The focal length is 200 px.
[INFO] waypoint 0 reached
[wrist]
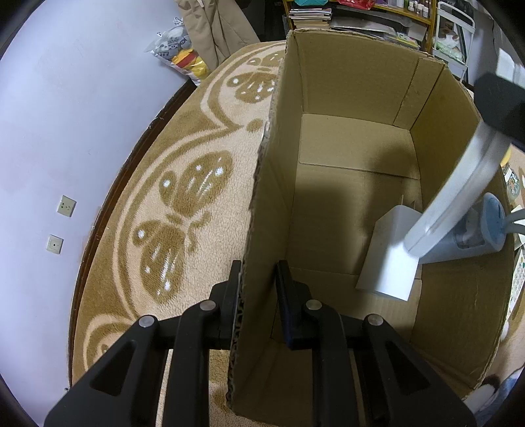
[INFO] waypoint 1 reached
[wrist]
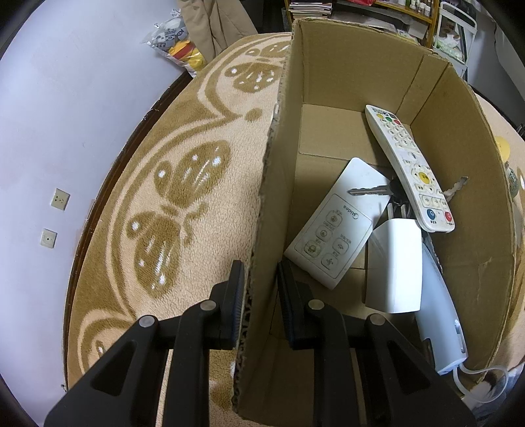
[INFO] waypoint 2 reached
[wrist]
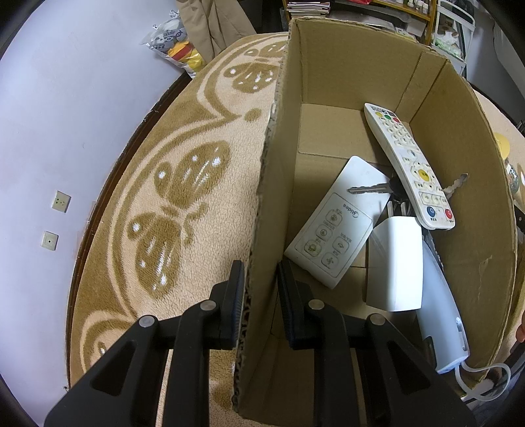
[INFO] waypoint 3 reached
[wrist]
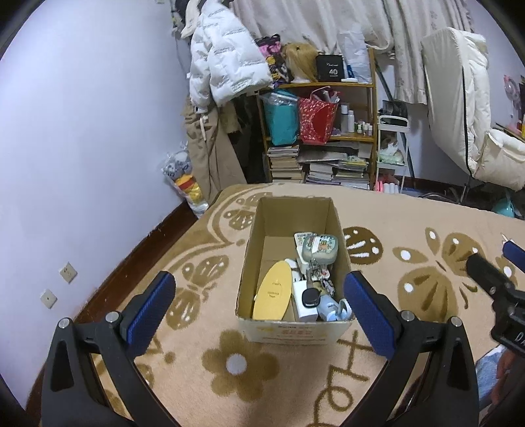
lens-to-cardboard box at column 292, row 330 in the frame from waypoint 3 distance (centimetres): 21.8
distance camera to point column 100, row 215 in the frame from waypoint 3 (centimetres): 84.6
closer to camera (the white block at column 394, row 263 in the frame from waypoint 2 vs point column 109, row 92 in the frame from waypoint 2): white block at column 394, row 263 in the frame from waypoint 2
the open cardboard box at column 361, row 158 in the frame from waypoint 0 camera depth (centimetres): 17.7
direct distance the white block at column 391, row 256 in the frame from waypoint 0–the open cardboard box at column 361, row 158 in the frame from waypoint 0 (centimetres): 10.9
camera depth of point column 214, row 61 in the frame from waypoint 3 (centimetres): 69.9
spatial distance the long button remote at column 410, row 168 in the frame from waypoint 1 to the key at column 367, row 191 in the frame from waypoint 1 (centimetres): 4.3
